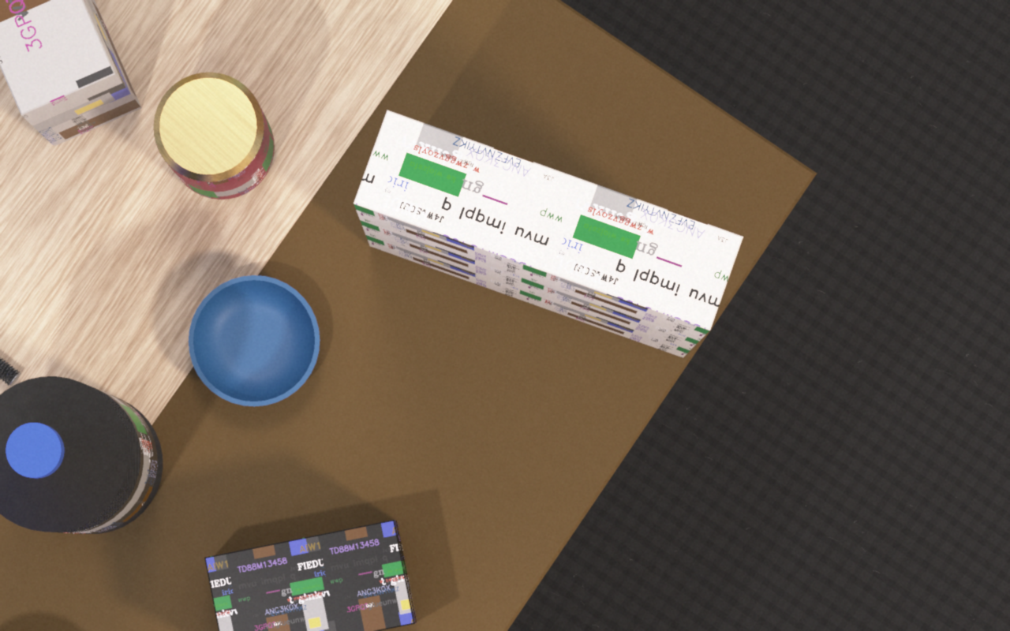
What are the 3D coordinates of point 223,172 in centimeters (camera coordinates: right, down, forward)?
(-16.8, -8.5, 227.3)

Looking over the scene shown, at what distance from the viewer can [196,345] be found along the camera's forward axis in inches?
93.31

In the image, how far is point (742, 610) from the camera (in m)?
3.029

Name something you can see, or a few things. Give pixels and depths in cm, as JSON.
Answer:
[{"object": "bowl", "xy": [254, 341], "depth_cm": 238.5}]

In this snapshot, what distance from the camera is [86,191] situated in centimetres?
239.4

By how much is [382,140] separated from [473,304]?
1.007ft

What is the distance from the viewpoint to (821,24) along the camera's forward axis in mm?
3059

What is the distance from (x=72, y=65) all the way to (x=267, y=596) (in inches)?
13.57

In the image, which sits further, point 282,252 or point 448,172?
point 282,252

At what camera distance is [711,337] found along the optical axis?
119.80 inches

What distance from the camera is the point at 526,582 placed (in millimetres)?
2381

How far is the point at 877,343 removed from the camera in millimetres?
3043

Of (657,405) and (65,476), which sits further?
(657,405)

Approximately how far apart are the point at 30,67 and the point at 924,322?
103.3 cm

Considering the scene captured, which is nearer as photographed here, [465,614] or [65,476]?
[65,476]

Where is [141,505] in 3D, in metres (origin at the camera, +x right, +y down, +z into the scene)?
(-0.222, 0.116, 2.334)

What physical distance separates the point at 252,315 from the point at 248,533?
0.447 ft

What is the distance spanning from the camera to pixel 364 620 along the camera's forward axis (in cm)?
230.8
